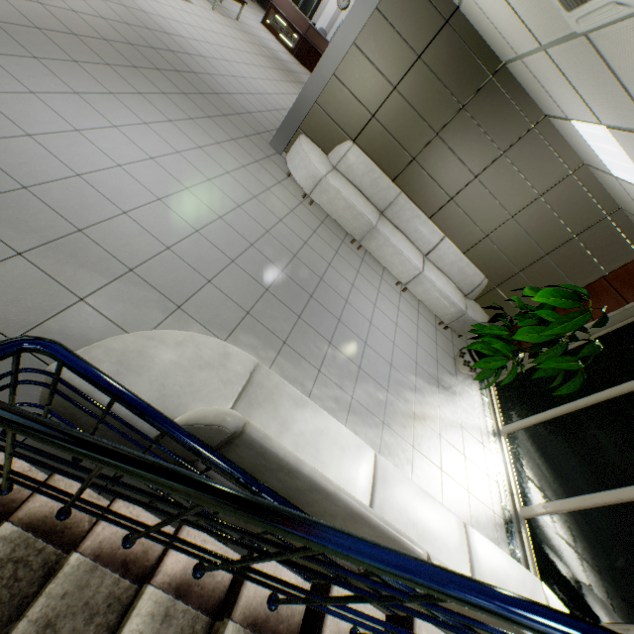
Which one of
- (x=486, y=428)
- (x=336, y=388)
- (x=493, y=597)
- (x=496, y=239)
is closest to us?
(x=493, y=597)

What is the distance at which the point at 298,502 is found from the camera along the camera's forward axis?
5.23ft

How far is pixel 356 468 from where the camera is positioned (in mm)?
2264

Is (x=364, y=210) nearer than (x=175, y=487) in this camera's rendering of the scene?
No

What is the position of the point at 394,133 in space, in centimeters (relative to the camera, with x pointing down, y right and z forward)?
(-318, 135, 549)

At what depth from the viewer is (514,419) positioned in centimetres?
551

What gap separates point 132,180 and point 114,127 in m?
0.88

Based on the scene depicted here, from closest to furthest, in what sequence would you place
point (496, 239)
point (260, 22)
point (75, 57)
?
point (75, 57), point (496, 239), point (260, 22)

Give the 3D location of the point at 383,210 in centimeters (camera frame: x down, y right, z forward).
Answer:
(-202, 127, 602)

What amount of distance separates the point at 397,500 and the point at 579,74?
3.97 meters

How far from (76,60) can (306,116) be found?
3.35 meters

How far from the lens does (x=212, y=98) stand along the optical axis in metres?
5.70

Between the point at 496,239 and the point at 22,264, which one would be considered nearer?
the point at 22,264

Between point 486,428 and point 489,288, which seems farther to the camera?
point 489,288

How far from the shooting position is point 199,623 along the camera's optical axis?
49.2 inches

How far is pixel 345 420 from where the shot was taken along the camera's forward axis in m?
3.34

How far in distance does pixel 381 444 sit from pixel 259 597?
7.95 ft

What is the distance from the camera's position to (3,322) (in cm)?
198

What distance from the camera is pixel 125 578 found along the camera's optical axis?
132 centimetres

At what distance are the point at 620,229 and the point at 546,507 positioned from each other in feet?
15.3

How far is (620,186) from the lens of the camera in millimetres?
4312

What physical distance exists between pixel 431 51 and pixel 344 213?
2.64m

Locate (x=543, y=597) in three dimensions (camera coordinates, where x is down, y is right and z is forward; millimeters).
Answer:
(2469, 1990, 2787)
